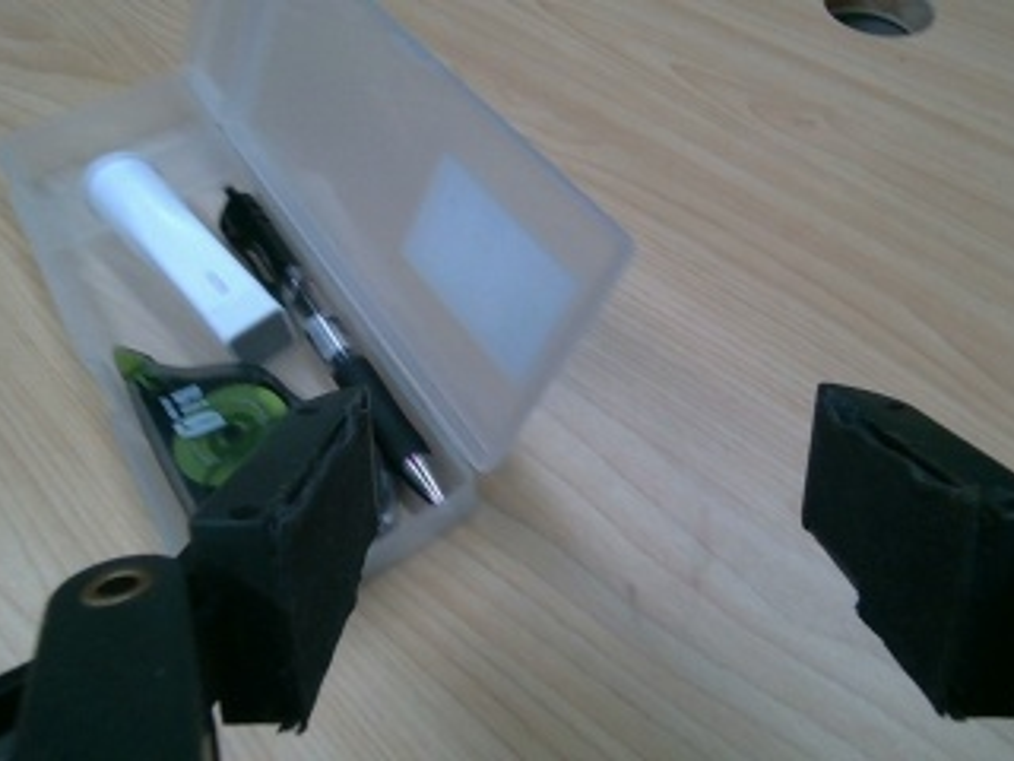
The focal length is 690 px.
i want the white glue-stick tube at (137, 204) where the lid at (495, 312) is. how far left/right, up/down and forward/back in camera terms? Measure in centimetres.
Right 11.7 cm, down 3.6 cm, back 0.5 cm.

Is a gripper opening of 5 cm wide enough to fit around the white glue-stick tube? Reply YES or NO.
YES.

Along the camera's axes, how far is it from the black pen at (255, 239) to the white glue-stick tube at (137, 204) in each of left/right, up/down and forward/back? Measure in centimetres.
Left 3.6 cm, up 1.0 cm, back 0.7 cm.

